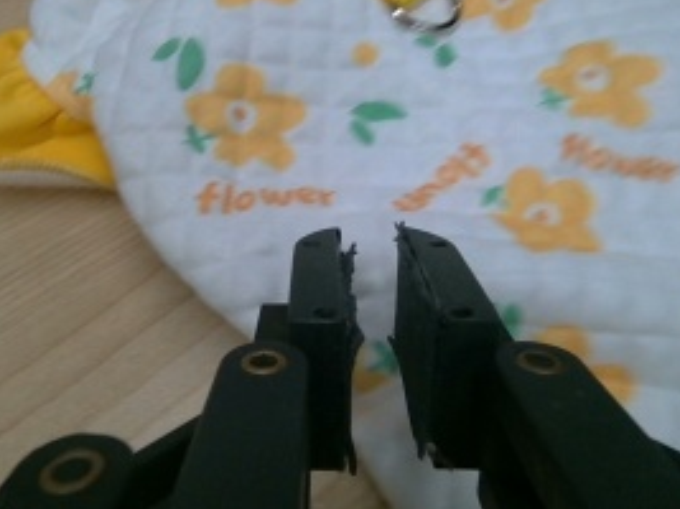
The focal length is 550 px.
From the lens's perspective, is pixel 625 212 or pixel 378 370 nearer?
pixel 378 370

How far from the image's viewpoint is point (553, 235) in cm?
11.4

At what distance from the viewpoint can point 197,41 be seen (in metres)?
0.130

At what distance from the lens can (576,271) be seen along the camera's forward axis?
10.6 cm

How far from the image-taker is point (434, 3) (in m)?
0.167

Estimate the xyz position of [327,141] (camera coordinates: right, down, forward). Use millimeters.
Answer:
(-3, -26, 129)

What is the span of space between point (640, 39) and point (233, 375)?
149 mm

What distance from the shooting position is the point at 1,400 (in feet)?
0.403

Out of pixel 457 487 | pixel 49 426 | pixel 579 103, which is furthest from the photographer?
pixel 579 103

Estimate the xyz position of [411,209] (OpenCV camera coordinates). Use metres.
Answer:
(0.015, -0.010, 0.119)

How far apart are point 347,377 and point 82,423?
75 millimetres

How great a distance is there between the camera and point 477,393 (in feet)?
0.250

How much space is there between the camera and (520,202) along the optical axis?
121mm

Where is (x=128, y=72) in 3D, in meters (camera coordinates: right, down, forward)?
(-0.050, -0.043, 0.128)

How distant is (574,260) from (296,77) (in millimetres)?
76

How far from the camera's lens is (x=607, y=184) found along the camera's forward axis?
127mm

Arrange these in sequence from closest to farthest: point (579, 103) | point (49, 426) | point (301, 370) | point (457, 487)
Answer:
1. point (301, 370)
2. point (457, 487)
3. point (49, 426)
4. point (579, 103)

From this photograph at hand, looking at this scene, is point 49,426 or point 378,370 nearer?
point 378,370

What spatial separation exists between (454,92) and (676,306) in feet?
0.240

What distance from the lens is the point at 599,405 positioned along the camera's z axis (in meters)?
0.063

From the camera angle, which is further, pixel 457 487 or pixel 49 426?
pixel 49 426

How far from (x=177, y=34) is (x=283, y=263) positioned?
0.223 feet
